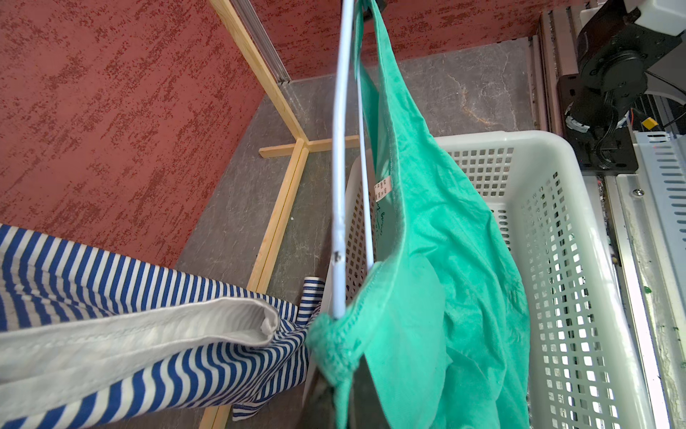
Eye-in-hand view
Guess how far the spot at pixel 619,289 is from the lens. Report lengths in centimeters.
From the lens, the spot at pixel 619,289 is about 28.3cm away.
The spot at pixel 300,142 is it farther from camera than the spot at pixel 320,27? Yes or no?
no
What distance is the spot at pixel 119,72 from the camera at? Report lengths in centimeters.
From where the picture was taken, the spot at pixel 119,72 is about 45.7cm away.
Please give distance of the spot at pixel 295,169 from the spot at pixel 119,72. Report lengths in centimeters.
The distance separating the spot at pixel 295,169 and the spot at pixel 119,72 is roughly 36.7cm.
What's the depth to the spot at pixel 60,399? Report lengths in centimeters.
The spot at pixel 60,399 appears at a camera distance of 9.0cm.
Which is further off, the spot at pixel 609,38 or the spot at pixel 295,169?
Comparing the spot at pixel 295,169 and the spot at pixel 609,38, the more distant object is the spot at pixel 295,169.
